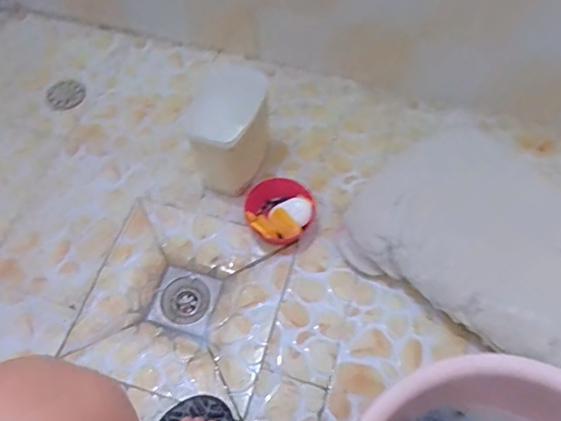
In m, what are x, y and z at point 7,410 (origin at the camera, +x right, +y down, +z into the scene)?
(-0.142, 0.104, 0.250)

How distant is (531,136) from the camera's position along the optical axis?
0.883m

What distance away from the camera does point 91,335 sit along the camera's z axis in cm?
73.4

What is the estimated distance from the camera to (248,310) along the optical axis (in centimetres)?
75.7

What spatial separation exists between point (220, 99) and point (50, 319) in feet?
1.557

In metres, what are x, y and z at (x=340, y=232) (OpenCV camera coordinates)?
(0.099, 0.036, 0.790)

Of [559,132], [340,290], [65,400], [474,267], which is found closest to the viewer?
[65,400]

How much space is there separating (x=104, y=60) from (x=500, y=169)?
78.4cm

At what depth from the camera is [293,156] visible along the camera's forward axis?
887 mm

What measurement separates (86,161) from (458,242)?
66.2 centimetres

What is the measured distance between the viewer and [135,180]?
86.5cm

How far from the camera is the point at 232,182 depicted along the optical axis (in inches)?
34.43

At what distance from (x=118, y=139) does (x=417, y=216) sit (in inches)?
22.43

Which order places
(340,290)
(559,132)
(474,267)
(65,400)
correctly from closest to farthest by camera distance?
(65,400) → (474,267) → (340,290) → (559,132)

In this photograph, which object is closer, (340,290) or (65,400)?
(65,400)

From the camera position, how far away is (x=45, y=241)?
79.6cm

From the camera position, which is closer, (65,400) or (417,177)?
(65,400)

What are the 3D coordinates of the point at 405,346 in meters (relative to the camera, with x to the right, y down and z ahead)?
(0.189, 0.206, 0.727)

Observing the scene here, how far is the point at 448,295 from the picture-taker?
69.3cm

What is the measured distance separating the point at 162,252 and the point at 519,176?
0.581m

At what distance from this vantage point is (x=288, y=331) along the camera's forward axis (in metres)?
0.743

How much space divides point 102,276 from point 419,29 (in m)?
0.730

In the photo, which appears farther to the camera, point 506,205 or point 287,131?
point 287,131
